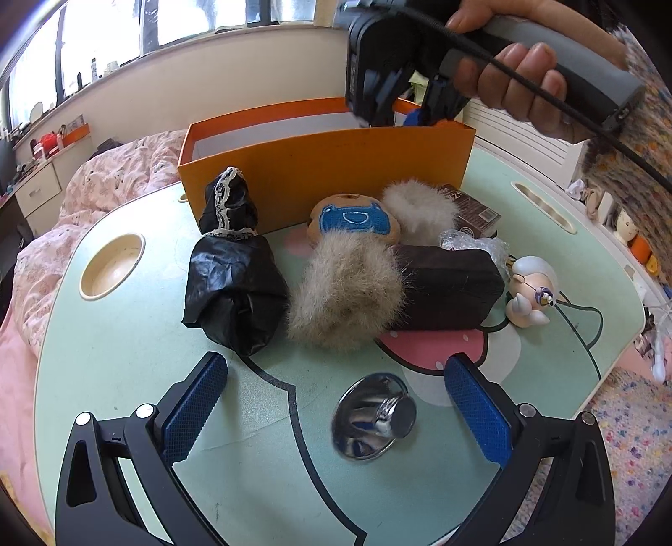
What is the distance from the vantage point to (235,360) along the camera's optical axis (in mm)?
113

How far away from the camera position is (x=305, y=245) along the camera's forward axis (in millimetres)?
168

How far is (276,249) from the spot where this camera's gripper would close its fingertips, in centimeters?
7.6

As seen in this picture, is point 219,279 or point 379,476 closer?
point 379,476

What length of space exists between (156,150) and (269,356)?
0.864 metres

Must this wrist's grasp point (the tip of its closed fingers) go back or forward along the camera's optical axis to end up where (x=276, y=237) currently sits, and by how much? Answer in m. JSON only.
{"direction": "forward", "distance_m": 0.044}

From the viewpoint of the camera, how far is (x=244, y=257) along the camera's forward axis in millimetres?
108

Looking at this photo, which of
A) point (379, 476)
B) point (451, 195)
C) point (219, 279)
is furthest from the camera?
point (451, 195)

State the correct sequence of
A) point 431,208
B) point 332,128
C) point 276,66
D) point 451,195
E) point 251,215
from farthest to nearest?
point 276,66 > point 332,128 > point 451,195 > point 431,208 > point 251,215

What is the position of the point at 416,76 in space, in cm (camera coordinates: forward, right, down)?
(76.6, 33.8, -84.0)

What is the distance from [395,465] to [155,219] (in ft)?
0.860

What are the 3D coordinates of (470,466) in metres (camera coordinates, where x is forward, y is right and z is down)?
(0.077, 0.058, 0.078)

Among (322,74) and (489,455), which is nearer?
(489,455)

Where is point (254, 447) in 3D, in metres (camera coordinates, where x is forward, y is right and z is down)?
(0.086, -0.032, 0.068)

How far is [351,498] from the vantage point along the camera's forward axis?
0.073 m

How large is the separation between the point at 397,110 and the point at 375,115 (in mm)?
133

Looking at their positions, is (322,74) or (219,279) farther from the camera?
(322,74)

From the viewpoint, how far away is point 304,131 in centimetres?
24.6

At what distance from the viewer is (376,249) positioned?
9.4 cm

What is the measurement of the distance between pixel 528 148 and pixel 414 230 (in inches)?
35.96

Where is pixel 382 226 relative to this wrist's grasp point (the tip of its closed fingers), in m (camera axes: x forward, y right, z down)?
(0.007, 0.027, -0.065)

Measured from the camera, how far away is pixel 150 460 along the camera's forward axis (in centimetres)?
4.1

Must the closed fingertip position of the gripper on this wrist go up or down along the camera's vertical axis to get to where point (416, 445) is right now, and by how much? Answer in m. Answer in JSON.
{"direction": "down", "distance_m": 0.033}

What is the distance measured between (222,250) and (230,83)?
54.51 inches

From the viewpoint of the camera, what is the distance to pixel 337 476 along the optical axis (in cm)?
7.9

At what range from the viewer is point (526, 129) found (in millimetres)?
602

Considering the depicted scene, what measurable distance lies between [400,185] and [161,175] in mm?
606
